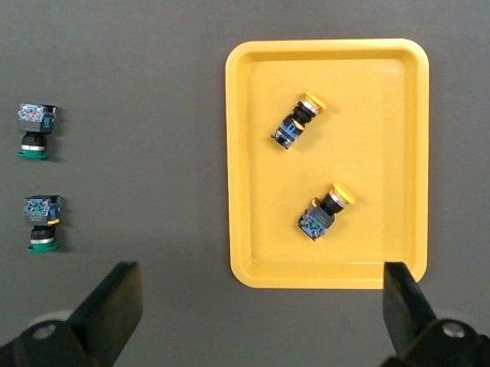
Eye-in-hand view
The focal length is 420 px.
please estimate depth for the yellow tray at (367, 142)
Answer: 57 centimetres
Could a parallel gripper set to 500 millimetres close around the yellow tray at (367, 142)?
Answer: yes
